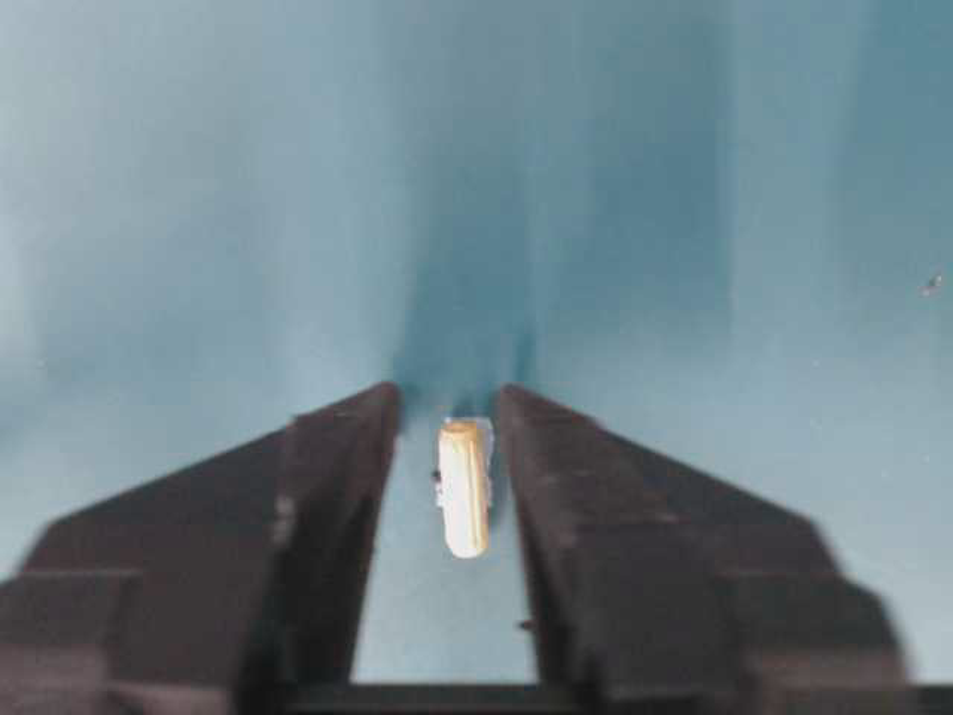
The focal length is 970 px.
Physically, the rod near (463, 486) is about 2.2 centimetres in length.
The camera sees the teal table near (715, 225) at a depth of 14.2 centimetres.
The rod near (463, 486) sits 14.2 centimetres from the camera.
